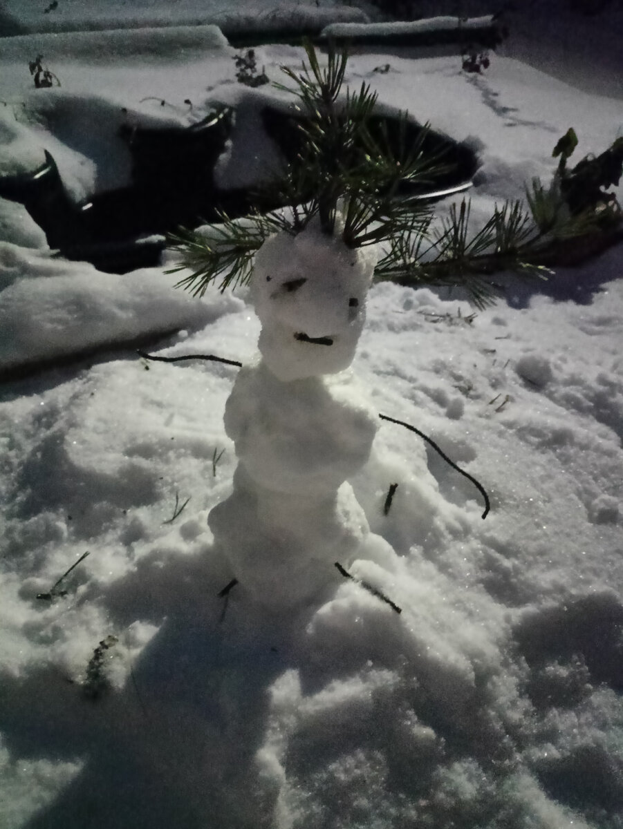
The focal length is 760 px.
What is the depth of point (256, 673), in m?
0.620
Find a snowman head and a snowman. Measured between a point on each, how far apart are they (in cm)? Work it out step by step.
Snowman head: pixel (310, 302), depth ≈ 51.2 cm
Snowman: pixel (298, 424), depth ≈ 57.8 cm
Difference across the image ≈ 8.3 cm
Depth difference = 57.8 − 51.2 = 6.6 cm
Straight-line distance = √(difference across the image² + depth difference²) = √(8.3² + 6.6²) = 10.6 cm
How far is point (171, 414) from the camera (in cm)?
84.2
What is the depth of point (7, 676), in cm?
61.8
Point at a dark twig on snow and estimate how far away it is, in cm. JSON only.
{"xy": [445, 459], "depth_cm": 65.6}
